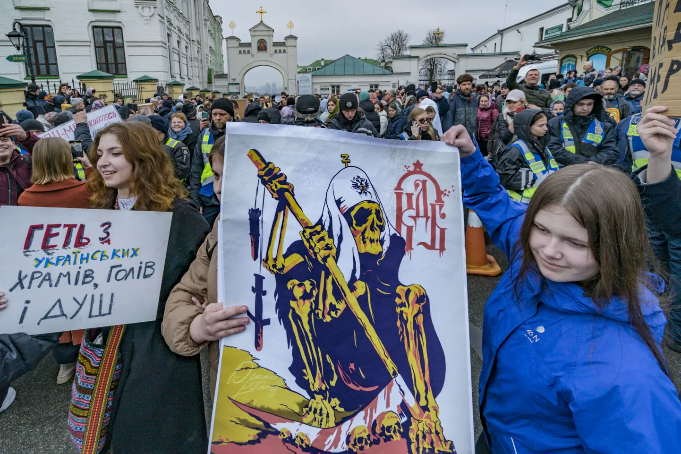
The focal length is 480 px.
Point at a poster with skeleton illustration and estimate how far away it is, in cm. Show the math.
Position in the image: (343, 295)
Opposite edges: (326, 132), (356, 450)
Size in the image = √((356 − 326)² + (450 − 132)²) = 319 px
Physical size ≈ 102.7 cm
Depth = focal length × physical size ÷ size in the image = 480 × 102.7 ÷ 319 = 154.5 cm
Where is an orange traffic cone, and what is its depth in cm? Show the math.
Position in the image: (478, 249)
Opposite edges: (468, 211), (485, 275)
Size in the image = √((485 − 468)² + (275 − 211)²) = 66 px
Physical size ≈ 56.7 cm
Depth = focal length × physical size ÷ size in the image = 480 × 56.7 ÷ 66 = 412.4 cm
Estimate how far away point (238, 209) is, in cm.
153.7
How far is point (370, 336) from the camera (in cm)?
154.7
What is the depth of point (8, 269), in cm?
165.2
